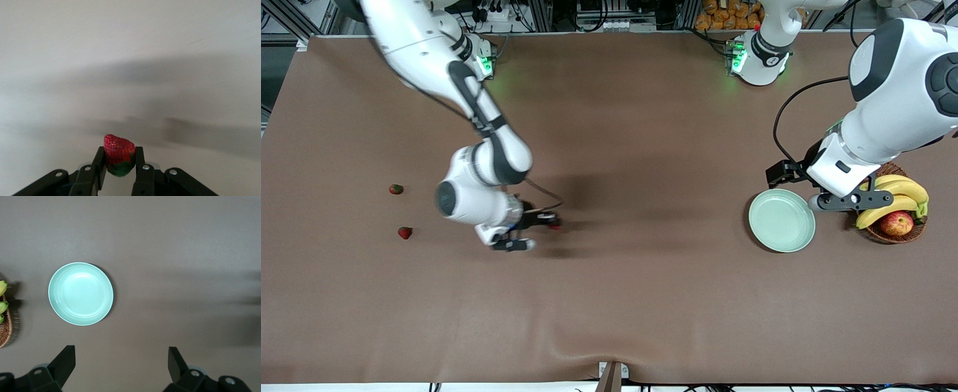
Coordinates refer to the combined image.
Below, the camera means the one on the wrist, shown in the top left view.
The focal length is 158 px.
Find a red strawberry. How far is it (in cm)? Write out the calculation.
Position in the image: (119, 150)
Edges: (119, 137), (119, 177)
Size in pixels = 177 - 137 = 40 px
Real size: about 3.5 cm
Distance from the camera = focal length * real size / size in pixels = 158 * 3.5 / 40 = 13.8 cm
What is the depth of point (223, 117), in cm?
17.3
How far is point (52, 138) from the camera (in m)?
0.32
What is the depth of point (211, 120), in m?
0.18
